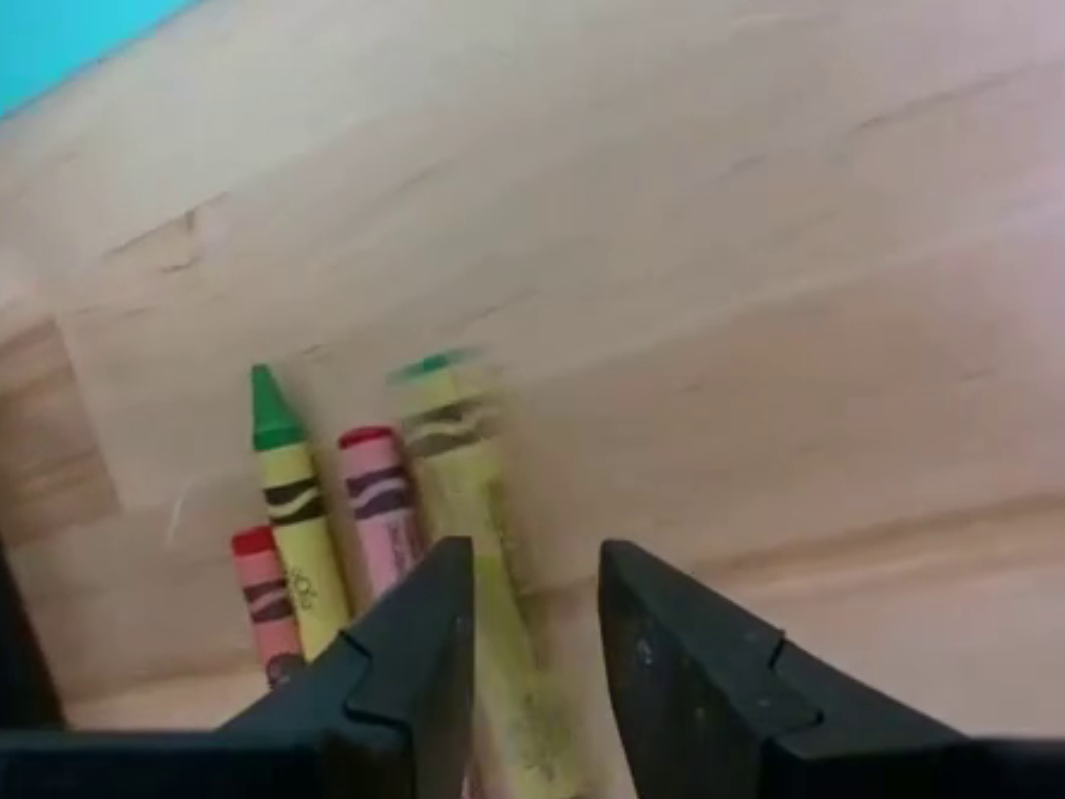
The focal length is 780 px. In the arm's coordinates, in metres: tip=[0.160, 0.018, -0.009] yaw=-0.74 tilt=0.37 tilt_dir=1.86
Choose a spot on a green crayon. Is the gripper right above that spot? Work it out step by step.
Green crayon: at (283, 489)
Spot straight below the gripper: (549, 560)
Offset right in the image ~ -0.041 m
Offset up in the image ~ 0.008 m
Image right, in the arm's axes = (cos(yaw), sin(yaw)) = (cos(-0.74), sin(-0.74)) = (0.738, -0.674)
Image up, in the arm's axes = (-sin(yaw), cos(yaw)) = (0.674, 0.738)
Move = offset right * image right + offset up * image up = -0.041 * (0.738, -0.674) + 0.008 * (0.674, 0.738) = (-0.025, 0.034) m
New position = tip + move = (0.160, 0.018) + (-0.025, 0.034) = (0.135, 0.052) m
Distance to move = sqrt((-0.025)**2 + 0.034**2) = 0.042 m
Lined up (within 0.02 m)? 0.042 >= 0.02, so no
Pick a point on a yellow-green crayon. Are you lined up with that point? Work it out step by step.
Yellow-green crayon: at (467, 482)
Spot straight below the gripper: (549, 560)
Offset right in the image ~ -0.012 m
Offset up in the image ~ 0.011 m
Image right, in the arm's axes = (cos(yaw), sin(yaw)) = (cos(-0.74), sin(-0.74)) = (0.738, -0.674)
Image up, in the arm's axes = (-sin(yaw), cos(yaw)) = (0.674, 0.738)
Move = offset right * image right + offset up * image up = -0.012 * (0.738, -0.674) + 0.011 * (0.674, 0.738) = (-0.001, 0.016) m
New position = tip + move = (0.160, 0.018) + (-0.001, 0.016) = (0.159, 0.034) m
Distance to move = sqrt((-0.001)**2 + 0.016**2) = 0.016 m
Lined up (within 0.02 m)? 0.016 < 0.02, so yes
